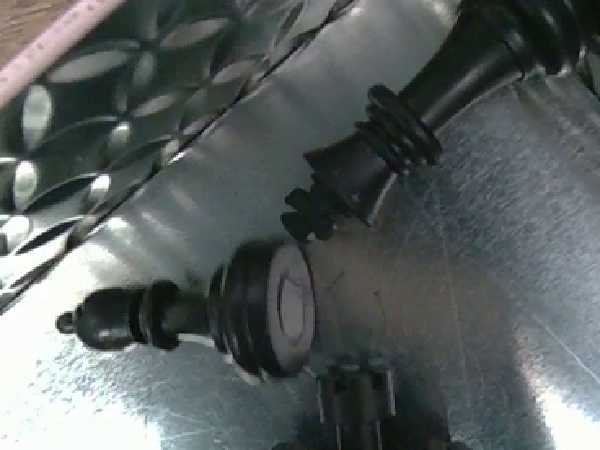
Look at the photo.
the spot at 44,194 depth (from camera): 3.1 in.
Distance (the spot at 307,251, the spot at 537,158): 1.5 in.
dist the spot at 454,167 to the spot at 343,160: 0.9 in.
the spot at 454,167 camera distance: 3.7 in.
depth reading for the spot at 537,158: 3.6 in.
